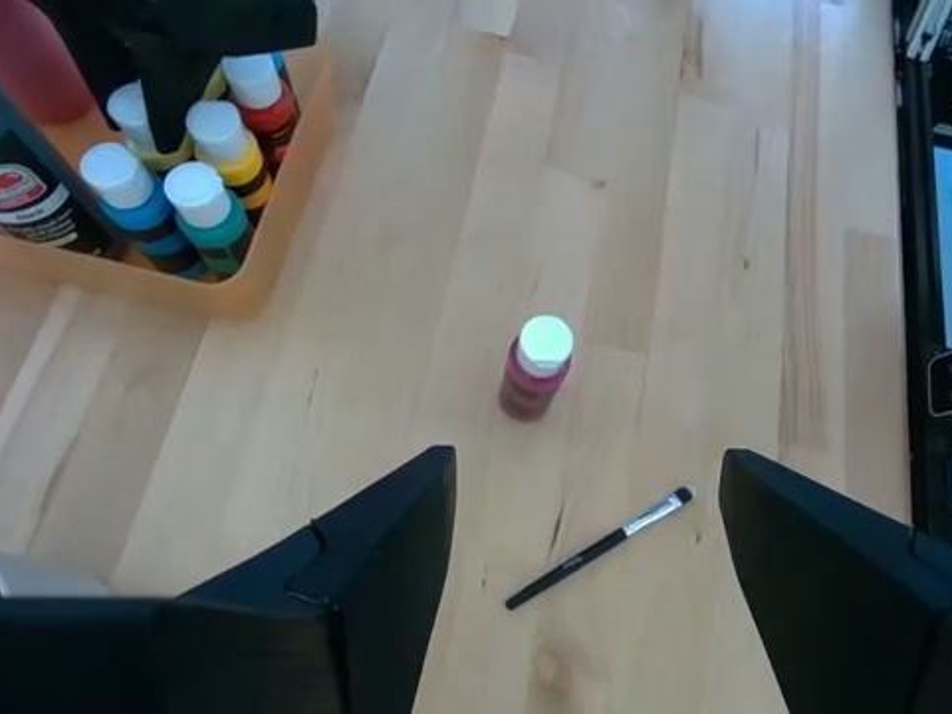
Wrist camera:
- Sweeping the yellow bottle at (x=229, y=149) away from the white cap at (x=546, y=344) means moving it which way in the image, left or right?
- Left
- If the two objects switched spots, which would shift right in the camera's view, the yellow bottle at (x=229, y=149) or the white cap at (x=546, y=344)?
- The yellow bottle
